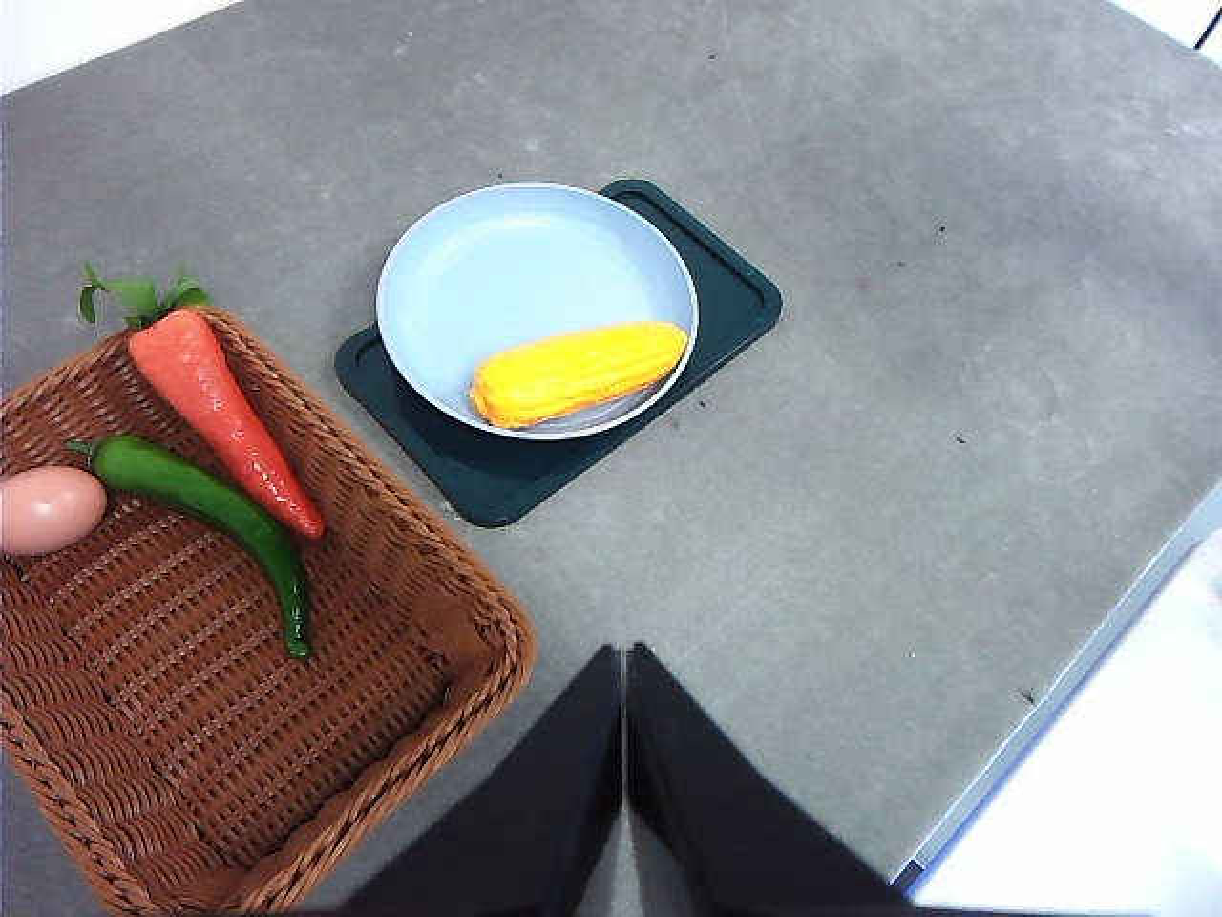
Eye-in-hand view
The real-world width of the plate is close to 207 mm.
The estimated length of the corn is 139 mm.
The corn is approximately 46 mm in width.
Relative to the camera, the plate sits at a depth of 601 mm.
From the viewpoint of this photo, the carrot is 454 mm away.
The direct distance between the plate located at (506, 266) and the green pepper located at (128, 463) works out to 267 mm.
